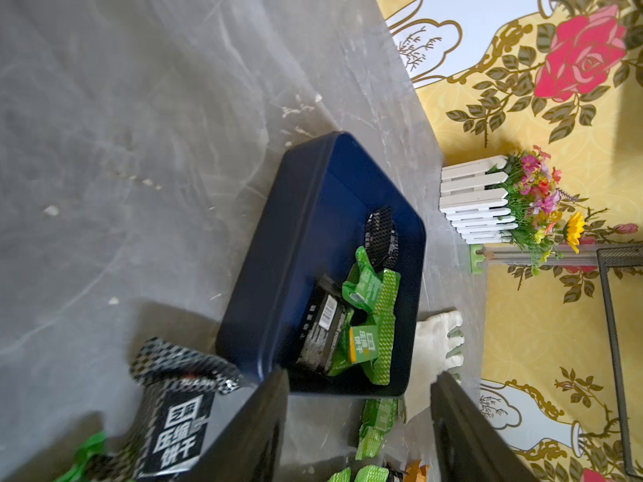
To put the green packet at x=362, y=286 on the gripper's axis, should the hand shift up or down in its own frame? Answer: Down.
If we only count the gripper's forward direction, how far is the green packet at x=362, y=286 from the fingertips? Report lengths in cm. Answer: 17.0 cm.
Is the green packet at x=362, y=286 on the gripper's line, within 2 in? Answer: No.
